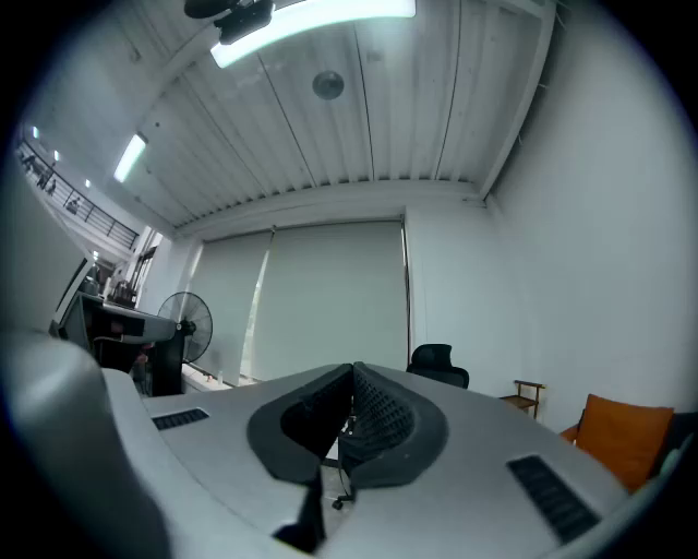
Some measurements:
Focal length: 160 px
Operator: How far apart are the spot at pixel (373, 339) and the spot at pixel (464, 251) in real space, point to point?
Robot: 4.2 feet
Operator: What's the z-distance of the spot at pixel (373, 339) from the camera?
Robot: 5.1 feet
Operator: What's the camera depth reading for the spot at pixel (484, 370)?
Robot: 3.6 feet
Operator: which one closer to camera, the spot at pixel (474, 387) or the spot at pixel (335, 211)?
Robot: the spot at pixel (474, 387)
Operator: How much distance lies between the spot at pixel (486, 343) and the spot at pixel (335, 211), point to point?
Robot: 7.2 feet
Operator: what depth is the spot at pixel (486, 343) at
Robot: 3.8 feet
